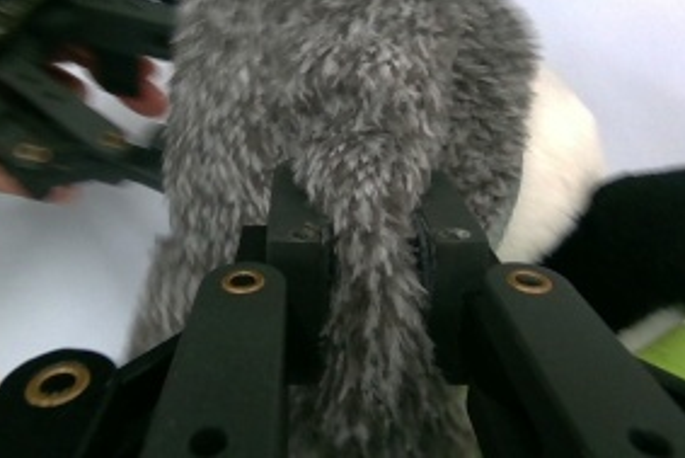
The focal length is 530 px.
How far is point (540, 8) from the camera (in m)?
0.255
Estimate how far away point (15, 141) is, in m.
0.153
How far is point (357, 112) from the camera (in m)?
0.091
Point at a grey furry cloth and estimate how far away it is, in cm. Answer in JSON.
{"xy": [344, 119], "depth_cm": 9.2}
